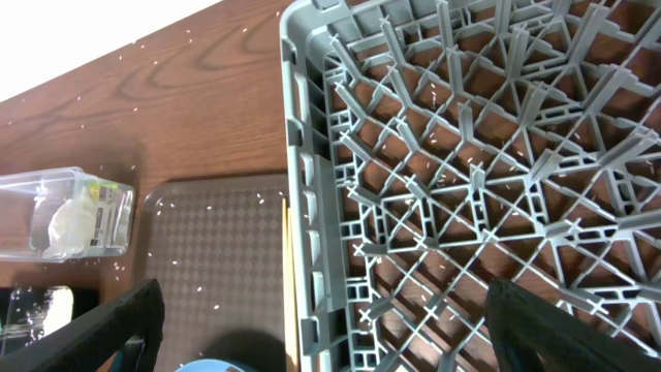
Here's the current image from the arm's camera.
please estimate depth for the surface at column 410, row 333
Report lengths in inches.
13.3 inches
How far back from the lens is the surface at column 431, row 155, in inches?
13.9 inches
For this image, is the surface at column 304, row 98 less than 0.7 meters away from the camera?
yes
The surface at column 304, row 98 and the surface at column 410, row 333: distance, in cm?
26.9 centimeters
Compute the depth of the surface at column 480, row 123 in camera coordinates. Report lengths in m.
0.344 meters
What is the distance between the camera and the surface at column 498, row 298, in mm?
84 millimeters
